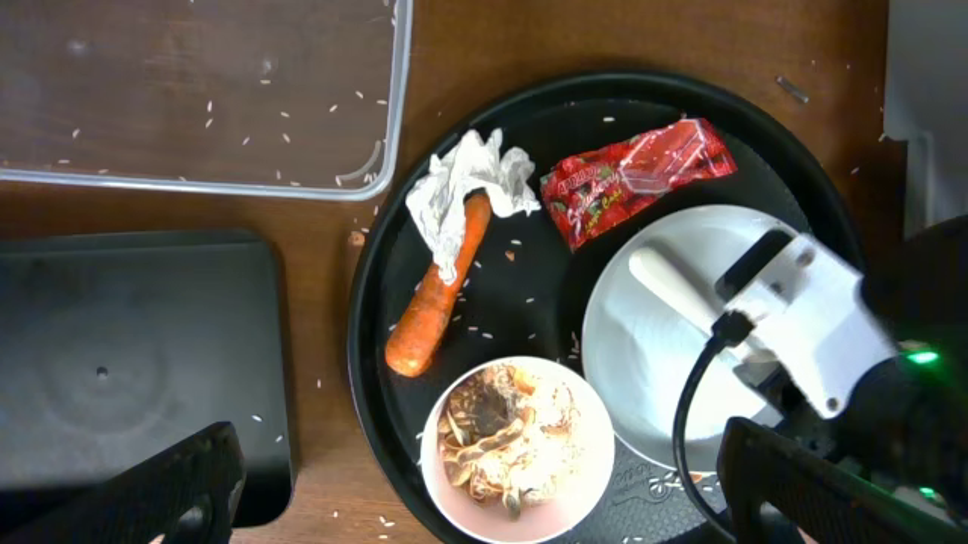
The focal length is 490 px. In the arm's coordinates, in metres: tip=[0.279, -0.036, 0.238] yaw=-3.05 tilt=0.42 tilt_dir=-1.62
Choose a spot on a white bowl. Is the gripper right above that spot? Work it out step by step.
White bowl: pixel (515, 440)
Going straight down, the gripper lands at: (461, 306)
Gap right in the picture: about 0.035 m
Gap up in the picture: about -0.086 m
Picture right, in the arm's axes = (cos(yaw), sin(yaw)) = (cos(-3.05), sin(-3.05)) = (-0.996, -0.091)
Picture up, in the arm's axes = (-sin(yaw), cos(yaw)) = (0.091, -0.996)
Move = gap right * picture right + gap up * picture up = 0.035 * (-0.996, -0.091) + (-0.086) * (0.091, -0.996) = (-0.043, 0.082) m
Target = tip + move = (0.279, -0.036) + (-0.043, 0.082) = (0.236, 0.046) m
Distance to move = sqrt((-0.043)^2 + 0.082^2) = 0.093 m
Lined up (within 0.02 m)? 0.093 >= 0.02, so no
